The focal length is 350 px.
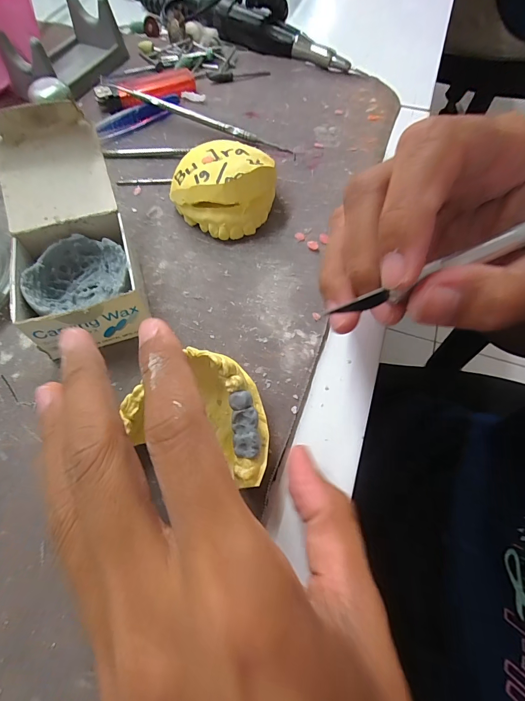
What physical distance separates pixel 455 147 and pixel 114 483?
0.133 m

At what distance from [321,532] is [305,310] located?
109 millimetres

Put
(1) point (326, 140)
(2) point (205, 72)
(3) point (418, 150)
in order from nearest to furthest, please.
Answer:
(3) point (418, 150), (1) point (326, 140), (2) point (205, 72)

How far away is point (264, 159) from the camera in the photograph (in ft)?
0.656

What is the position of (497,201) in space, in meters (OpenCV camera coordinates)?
(0.084, -0.054, 0.134)

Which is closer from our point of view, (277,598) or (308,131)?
(277,598)

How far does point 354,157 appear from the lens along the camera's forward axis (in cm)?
25.0

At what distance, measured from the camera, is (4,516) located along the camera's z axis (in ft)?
0.446

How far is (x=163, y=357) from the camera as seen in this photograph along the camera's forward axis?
0.345ft

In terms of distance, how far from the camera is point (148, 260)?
200mm

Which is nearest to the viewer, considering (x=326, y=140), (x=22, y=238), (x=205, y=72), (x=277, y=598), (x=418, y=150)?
(x=277, y=598)

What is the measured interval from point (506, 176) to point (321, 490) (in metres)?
0.124

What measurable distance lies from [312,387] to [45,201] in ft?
0.533

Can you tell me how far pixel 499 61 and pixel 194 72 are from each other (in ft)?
3.709

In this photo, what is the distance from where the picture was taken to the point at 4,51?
24.8 cm

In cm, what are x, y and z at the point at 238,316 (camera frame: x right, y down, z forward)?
(-1.4, -1.8, 18.6)

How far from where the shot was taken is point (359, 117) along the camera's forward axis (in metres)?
0.277

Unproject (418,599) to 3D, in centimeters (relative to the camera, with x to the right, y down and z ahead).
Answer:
(12.8, 20.8, 30.1)

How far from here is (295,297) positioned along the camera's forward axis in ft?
0.635

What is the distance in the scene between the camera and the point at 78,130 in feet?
0.562

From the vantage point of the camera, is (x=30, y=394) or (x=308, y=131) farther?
(x=308, y=131)

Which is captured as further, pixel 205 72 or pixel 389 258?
pixel 205 72

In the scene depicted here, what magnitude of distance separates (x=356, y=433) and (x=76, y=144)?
0.661ft
